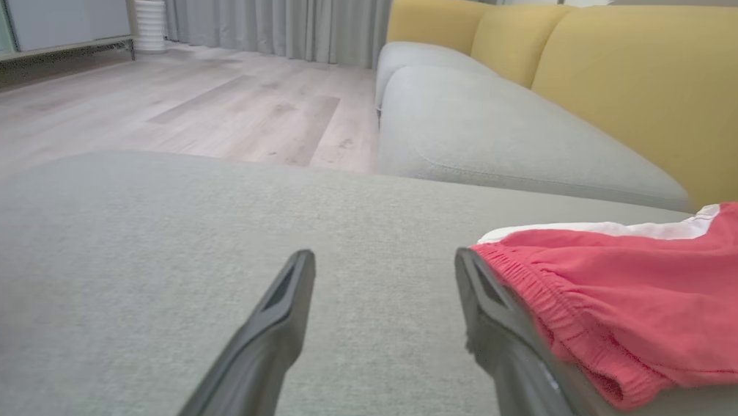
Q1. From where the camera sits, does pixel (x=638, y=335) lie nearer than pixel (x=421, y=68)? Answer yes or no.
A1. yes

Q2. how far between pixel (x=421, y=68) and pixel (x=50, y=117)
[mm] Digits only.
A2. 1477

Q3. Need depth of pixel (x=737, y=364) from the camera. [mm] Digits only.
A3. 168

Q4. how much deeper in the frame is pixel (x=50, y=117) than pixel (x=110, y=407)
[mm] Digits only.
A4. 1302

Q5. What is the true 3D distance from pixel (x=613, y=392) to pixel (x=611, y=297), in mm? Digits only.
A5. 48

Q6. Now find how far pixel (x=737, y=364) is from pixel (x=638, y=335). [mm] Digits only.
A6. 71

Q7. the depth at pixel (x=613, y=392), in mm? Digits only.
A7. 168

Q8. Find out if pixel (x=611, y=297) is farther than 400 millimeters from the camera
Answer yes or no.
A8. no

